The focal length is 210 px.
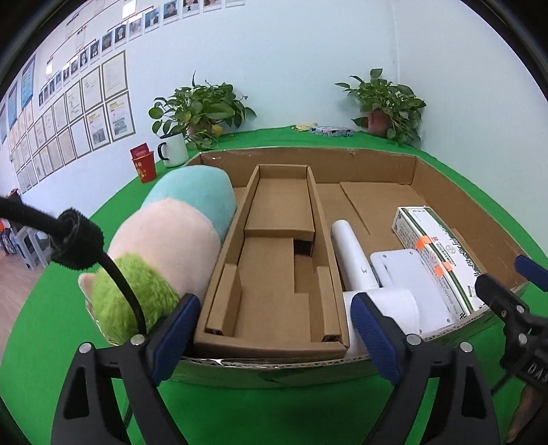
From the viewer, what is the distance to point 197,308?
0.346ft

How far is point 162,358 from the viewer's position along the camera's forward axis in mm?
63

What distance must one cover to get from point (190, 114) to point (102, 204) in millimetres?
1242

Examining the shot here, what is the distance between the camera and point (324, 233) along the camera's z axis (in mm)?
171

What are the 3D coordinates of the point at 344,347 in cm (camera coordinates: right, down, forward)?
(3.6, 5.5, 9.1)

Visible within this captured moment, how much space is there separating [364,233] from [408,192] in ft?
0.637

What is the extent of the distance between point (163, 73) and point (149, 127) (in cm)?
36.7

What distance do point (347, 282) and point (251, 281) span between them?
87 mm

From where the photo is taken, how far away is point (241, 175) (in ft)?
1.270

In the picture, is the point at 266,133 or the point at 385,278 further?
the point at 266,133

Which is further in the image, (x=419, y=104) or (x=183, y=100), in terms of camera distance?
(x=183, y=100)

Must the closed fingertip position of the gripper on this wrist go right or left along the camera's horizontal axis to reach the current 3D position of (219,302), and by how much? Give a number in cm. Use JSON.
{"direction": "left", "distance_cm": 3.1}

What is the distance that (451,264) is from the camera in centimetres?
15.9

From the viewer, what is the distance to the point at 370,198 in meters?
0.341

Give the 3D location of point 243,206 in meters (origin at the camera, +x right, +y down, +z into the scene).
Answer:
(-0.029, -0.032, 0.208)

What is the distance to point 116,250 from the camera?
3.95 inches

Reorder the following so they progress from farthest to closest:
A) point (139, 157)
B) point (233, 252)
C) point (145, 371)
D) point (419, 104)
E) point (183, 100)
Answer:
point (183, 100)
point (419, 104)
point (139, 157)
point (233, 252)
point (145, 371)

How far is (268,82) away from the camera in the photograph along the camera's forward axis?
0.914m

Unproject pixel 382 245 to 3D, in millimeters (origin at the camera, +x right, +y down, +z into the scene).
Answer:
(140, 9, 245)

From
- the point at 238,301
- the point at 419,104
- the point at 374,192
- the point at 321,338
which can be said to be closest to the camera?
the point at 321,338

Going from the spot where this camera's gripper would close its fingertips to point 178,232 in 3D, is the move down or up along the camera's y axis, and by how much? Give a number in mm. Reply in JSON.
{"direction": "up", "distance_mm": 38}

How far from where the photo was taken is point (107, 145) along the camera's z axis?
3.487ft

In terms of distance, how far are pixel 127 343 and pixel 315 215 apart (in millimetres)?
193

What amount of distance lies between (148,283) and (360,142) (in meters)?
0.912

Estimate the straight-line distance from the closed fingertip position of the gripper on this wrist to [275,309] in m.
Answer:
0.021

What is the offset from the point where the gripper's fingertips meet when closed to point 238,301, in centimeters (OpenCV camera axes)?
(-2.4, 1.0, 1.1)

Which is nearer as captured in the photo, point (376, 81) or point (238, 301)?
point (238, 301)
